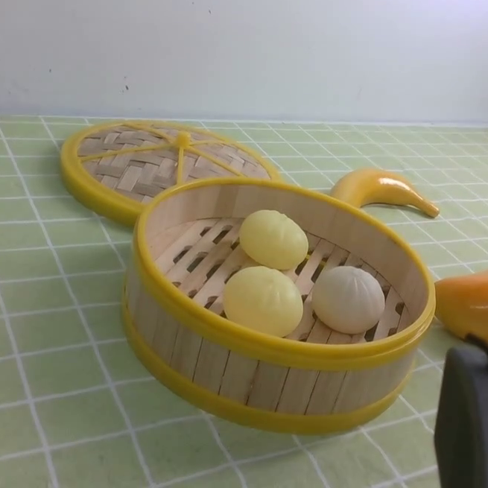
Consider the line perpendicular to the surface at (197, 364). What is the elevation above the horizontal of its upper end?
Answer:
2°
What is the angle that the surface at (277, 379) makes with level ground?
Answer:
89°
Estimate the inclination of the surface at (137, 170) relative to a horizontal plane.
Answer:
14°
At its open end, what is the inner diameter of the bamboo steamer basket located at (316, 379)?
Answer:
8.5 inches
